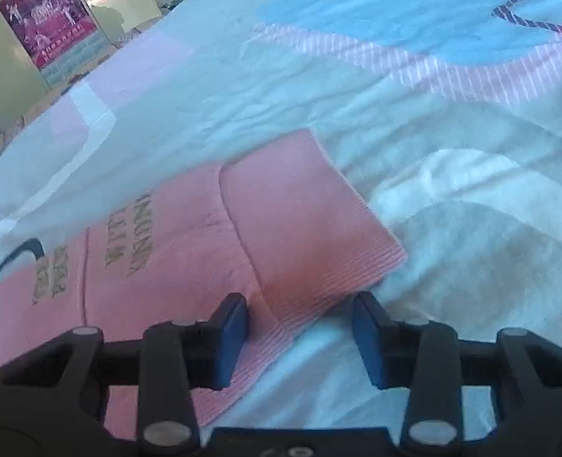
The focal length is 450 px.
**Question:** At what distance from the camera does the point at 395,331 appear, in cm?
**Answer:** 10.0 cm

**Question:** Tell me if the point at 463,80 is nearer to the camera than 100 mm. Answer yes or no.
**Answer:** No

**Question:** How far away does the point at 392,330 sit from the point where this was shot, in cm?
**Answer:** 10.0 cm

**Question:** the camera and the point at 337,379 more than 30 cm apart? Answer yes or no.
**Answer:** No

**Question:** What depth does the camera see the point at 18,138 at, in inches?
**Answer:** 17.5 in

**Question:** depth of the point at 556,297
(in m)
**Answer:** 0.127 m

